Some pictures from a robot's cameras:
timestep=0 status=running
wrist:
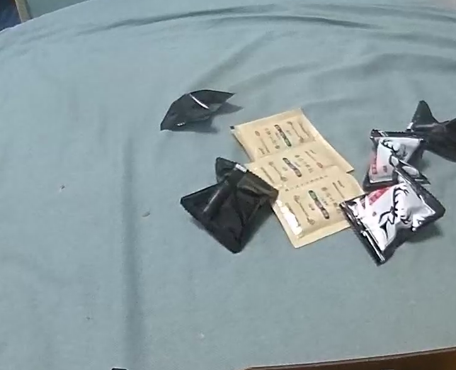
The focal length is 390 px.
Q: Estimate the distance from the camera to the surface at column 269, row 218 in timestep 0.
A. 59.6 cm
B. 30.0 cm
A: B
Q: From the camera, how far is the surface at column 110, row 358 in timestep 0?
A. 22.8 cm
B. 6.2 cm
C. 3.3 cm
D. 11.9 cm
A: A
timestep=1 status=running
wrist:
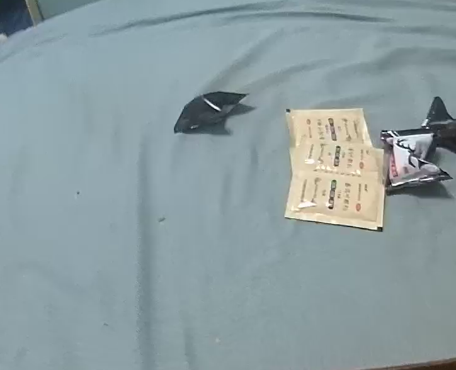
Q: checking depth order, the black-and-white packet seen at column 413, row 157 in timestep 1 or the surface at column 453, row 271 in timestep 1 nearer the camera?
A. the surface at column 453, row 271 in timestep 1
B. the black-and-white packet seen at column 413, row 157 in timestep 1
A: A
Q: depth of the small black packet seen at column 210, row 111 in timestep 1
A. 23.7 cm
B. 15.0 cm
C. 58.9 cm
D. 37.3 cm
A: D
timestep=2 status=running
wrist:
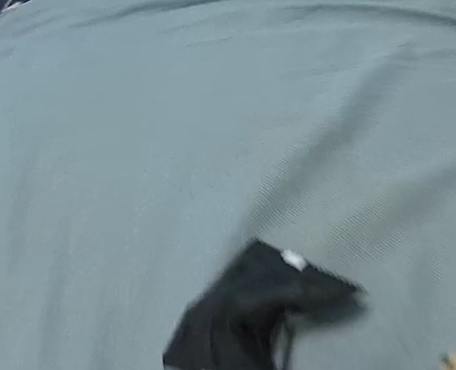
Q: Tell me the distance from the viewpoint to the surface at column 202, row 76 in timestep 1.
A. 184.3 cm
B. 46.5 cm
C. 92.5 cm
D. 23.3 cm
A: B
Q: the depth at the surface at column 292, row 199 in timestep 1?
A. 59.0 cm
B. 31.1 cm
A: B
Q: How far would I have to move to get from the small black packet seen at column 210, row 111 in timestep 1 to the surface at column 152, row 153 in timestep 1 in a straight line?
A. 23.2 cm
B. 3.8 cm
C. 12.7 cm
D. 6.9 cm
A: D
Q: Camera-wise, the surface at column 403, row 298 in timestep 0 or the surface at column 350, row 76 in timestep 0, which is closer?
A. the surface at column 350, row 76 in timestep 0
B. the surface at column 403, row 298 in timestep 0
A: B
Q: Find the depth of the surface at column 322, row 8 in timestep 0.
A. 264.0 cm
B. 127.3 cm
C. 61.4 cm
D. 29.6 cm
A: C
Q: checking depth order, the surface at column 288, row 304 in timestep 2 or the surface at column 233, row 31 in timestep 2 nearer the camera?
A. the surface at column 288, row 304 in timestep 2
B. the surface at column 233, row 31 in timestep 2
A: A
